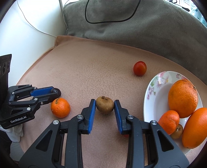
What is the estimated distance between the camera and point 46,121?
0.117 metres

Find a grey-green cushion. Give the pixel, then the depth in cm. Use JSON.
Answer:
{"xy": [149, 26], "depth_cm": 13.3}

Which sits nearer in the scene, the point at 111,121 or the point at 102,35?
the point at 111,121

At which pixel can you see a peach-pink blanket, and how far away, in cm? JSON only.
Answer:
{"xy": [90, 67], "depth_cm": 19.8}

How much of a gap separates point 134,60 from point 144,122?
0.541 feet

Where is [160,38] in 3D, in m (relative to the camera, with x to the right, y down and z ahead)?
(0.139, -0.107, 0.137)

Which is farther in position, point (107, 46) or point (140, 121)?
point (107, 46)

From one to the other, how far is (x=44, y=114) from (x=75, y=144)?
14.0 centimetres

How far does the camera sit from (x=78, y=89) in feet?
0.532

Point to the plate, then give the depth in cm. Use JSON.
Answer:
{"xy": [155, 90], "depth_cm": 11.8}

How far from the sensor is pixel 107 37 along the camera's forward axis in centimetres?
22.6

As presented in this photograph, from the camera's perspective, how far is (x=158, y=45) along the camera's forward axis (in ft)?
0.515

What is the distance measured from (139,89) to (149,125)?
0.292ft

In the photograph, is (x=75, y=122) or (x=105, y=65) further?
(x=105, y=65)

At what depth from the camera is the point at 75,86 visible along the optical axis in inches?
6.58

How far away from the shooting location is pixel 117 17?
16.6 centimetres

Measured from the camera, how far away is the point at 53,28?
260mm

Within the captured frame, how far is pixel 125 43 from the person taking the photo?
8.43 inches

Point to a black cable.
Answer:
(112, 21)

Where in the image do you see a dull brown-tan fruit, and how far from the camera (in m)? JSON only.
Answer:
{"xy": [105, 105], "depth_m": 0.109}

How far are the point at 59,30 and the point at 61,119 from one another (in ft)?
1.302

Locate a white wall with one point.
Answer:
[26,32]

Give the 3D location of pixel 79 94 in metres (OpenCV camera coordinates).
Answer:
(-0.050, 0.026, 0.155)
